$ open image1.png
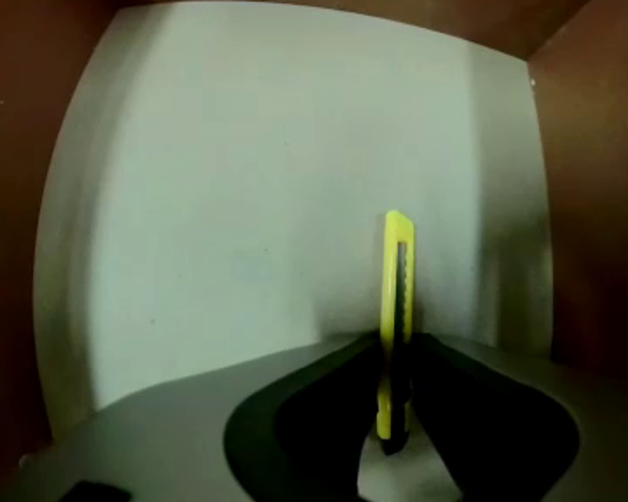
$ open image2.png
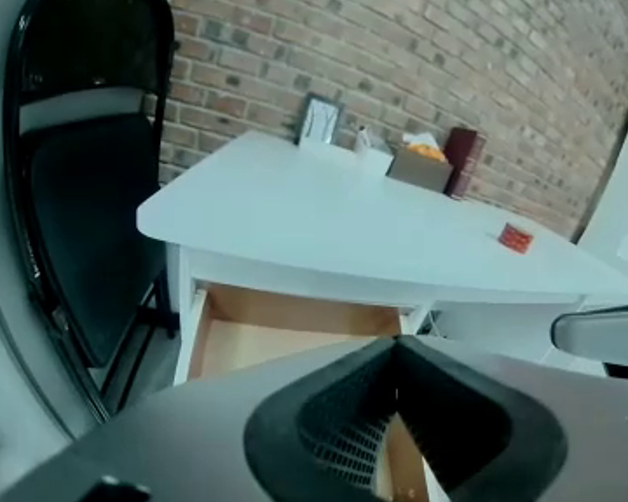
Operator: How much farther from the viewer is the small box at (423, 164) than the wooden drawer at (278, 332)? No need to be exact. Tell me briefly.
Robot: I'd say 26 cm.
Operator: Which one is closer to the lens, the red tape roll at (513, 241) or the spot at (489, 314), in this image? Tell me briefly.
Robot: Closer: the red tape roll at (513, 241)
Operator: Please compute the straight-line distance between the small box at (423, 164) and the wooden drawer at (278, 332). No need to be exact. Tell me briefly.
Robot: Around 59 cm.
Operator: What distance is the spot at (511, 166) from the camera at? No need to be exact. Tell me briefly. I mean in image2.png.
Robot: Estimated at 84 cm.
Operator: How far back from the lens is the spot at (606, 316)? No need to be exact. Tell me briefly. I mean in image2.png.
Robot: The depth is 9 cm.
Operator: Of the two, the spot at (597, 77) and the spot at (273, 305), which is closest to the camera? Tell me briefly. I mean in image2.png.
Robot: The spot at (273, 305) is nearer the lens.
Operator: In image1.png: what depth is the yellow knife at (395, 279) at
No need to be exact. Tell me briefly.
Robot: 11 cm, roughly.
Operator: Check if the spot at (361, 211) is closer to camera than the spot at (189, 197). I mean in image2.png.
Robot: no
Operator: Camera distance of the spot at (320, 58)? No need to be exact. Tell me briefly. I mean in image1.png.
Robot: Maybe 11 cm.
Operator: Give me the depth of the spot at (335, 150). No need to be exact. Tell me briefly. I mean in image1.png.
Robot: It's roughly 11 cm from the lens.
